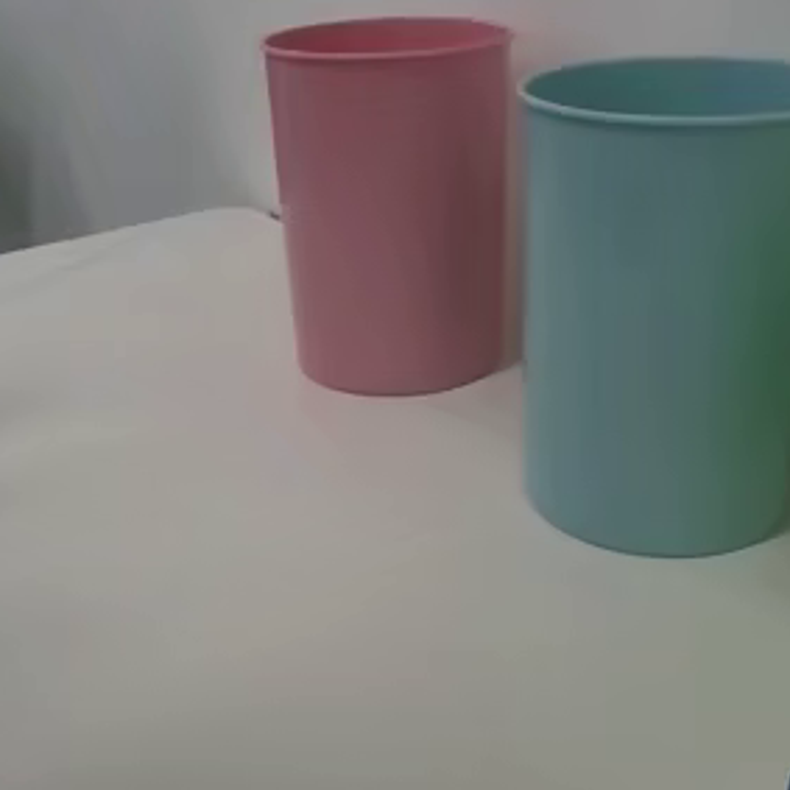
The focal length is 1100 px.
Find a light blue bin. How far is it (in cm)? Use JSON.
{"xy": [676, 261], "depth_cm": 48.7}
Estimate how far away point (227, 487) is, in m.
0.653
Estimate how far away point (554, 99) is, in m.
0.566
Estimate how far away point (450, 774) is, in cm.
44.2
